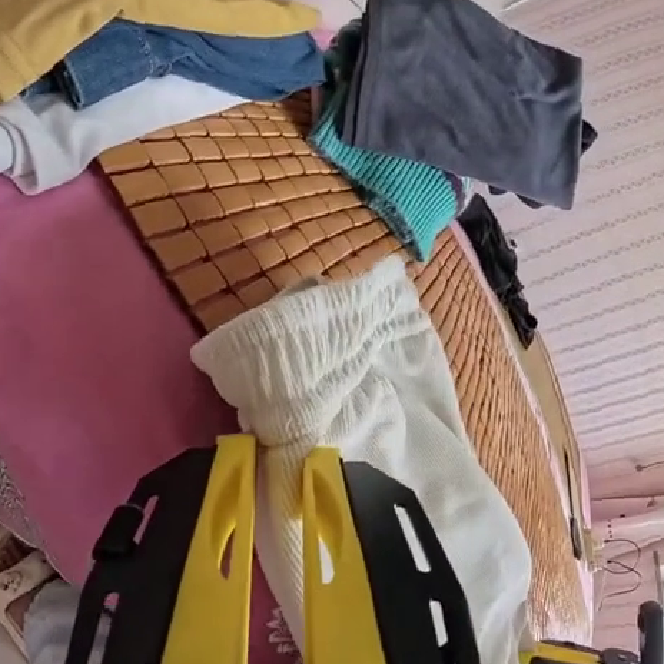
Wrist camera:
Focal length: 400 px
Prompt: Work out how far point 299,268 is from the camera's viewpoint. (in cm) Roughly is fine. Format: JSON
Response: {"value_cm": 34}

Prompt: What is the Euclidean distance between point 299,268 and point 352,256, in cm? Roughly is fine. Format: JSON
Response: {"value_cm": 12}

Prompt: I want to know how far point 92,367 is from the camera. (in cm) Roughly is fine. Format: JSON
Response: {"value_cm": 18}

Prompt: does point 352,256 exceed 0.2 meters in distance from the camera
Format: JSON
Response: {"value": true}

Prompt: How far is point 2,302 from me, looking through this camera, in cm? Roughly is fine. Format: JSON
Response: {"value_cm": 16}

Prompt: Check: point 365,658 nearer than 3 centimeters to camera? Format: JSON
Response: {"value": false}

